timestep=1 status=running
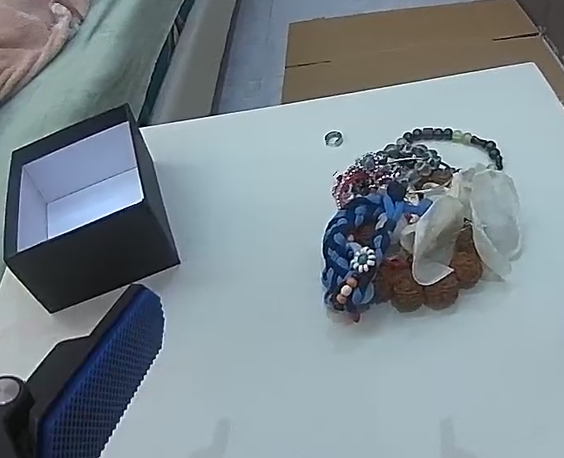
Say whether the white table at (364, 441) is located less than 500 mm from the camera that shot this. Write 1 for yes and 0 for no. 1
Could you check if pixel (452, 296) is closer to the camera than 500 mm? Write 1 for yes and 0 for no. 1
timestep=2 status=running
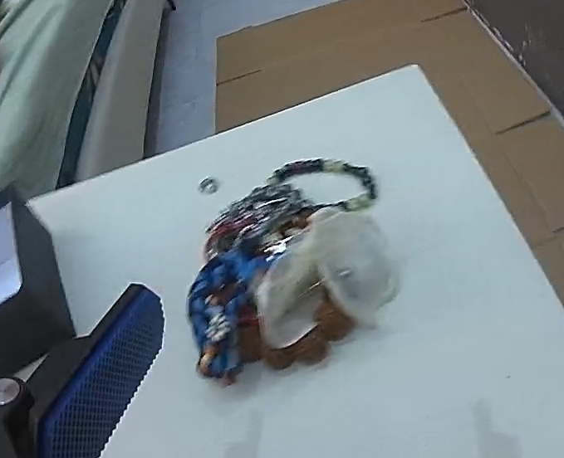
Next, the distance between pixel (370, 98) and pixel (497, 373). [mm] 232 mm.
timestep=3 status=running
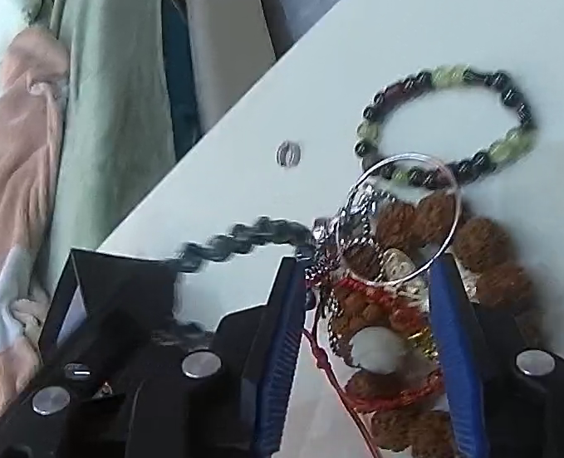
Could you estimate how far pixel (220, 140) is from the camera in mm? 302 mm.
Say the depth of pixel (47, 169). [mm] 582 mm.
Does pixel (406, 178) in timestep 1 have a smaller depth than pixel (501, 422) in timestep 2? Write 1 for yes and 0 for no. 0
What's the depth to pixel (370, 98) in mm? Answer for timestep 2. 379 mm.
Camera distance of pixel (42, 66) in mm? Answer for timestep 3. 621 mm.
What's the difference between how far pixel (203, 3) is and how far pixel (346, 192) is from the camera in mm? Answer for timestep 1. 729 mm.
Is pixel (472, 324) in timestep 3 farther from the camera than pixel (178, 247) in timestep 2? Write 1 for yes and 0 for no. 0
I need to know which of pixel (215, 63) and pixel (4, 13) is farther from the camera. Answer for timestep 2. Pixel (215, 63).
